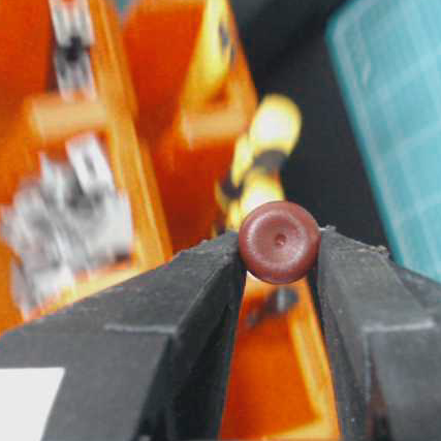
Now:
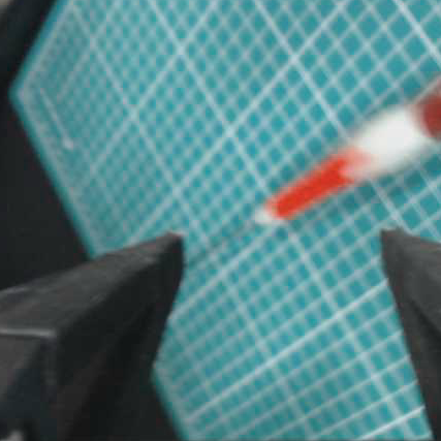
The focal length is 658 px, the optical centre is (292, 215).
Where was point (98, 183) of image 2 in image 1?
[385, 103]
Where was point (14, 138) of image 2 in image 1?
[320, 59]
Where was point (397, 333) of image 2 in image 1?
out of view
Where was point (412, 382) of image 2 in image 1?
out of view
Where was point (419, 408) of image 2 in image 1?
out of view
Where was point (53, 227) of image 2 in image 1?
[336, 127]
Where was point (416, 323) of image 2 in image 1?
on the gripper
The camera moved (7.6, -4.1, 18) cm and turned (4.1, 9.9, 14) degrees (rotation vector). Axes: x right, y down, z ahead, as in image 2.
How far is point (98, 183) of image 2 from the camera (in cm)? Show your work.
Same point in image 1: (385, 103)
Lens distortion: small
Without the rotation = (385, 103) rotated by (-4.1, -9.9, -14) degrees = (248, 146)
Disparity in x = 248 - 98 = 150 px
Pixels from centre = 248 - 292 = -44 px
Depth = (focal length * move right - pixels from centre * move ahead) / disparity = (658 * 7.6 - (-44) * 18) / 150 = (5000.8 - (-792)) / 150 = 5792.8 / 150 = 38.6 cm
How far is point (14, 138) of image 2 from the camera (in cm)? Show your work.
Same point in image 1: (320, 59)
Lens distortion: small
Without the rotation = (320, 59) rotated by (-4.1, -9.9, -14) degrees = (174, 118)
Disparity in x = 174 - 14 = 160 px
Pixels from centre = 174 - 292 = -118 px
Depth = (focal length * move right - pixels from centre * move ahead) / disparity = (658 * 7.6 - (-118) * 18) / 160 = (5000.8 - (-2124)) / 160 = 7124.8 / 160 = 44.5 cm
